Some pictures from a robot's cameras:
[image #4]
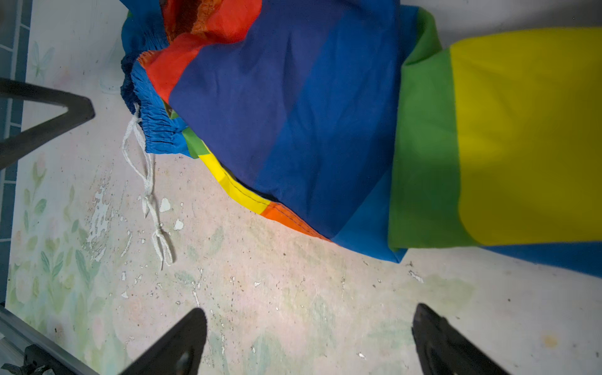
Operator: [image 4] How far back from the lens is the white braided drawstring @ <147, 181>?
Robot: approx. 11.6 in
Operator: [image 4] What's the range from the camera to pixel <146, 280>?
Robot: approx. 11.3 in
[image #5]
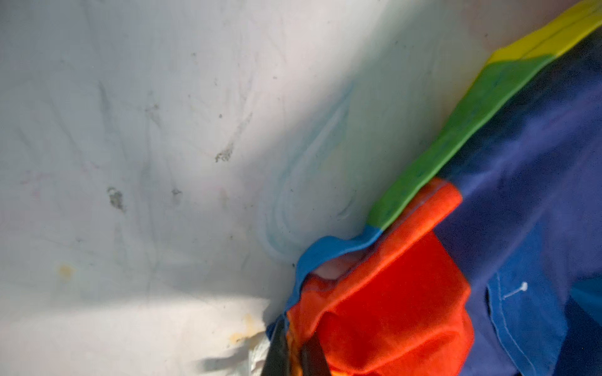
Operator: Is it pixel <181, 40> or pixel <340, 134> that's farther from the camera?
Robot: pixel <340, 134>
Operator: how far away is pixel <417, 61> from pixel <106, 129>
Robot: approx. 4.7 in
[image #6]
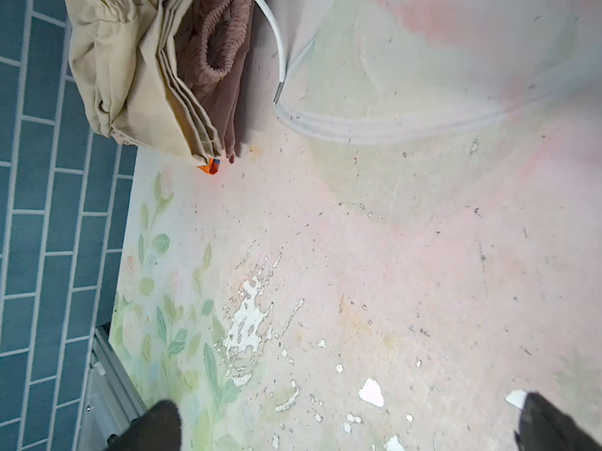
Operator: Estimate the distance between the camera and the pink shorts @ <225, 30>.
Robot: approx. 12.5 in
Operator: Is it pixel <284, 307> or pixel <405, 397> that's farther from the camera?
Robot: pixel <284, 307>
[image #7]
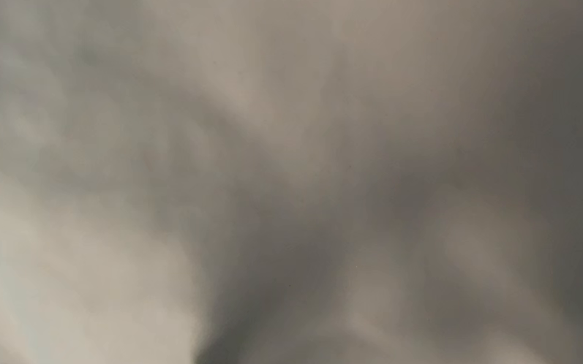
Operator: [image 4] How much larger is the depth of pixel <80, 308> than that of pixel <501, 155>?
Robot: approx. 8.9 in
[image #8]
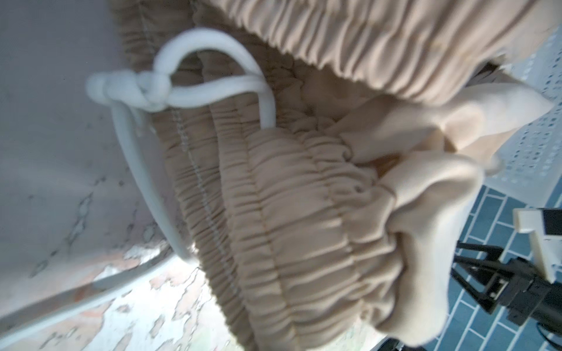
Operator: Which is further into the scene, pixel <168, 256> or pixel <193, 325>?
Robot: pixel <193, 325>
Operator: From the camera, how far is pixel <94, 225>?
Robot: approx. 3.2 in
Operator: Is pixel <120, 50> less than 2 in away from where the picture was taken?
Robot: no
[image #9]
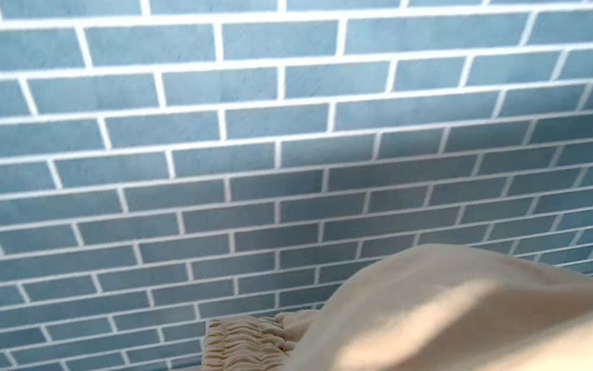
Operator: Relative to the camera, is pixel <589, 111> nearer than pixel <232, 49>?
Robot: no
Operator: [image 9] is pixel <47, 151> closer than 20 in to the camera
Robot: yes
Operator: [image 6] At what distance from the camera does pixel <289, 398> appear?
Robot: approx. 12.4 in
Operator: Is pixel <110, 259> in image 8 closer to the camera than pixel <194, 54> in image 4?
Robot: yes
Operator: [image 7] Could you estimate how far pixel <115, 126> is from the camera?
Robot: approx. 3.9 in
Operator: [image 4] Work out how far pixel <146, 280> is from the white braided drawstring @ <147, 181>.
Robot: approx. 5.0 in
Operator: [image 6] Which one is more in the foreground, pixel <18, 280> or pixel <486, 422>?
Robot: pixel <486, 422>
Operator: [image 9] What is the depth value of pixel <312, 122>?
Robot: approx. 18.2 in
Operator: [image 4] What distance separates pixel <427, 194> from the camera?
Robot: approx. 5.1 in
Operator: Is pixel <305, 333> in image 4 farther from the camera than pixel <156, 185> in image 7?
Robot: yes
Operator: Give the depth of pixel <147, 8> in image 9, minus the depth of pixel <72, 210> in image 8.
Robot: 11.1 in
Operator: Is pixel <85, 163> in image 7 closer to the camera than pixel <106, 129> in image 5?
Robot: no
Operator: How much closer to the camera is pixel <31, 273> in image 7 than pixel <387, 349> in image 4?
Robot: 2.2 in
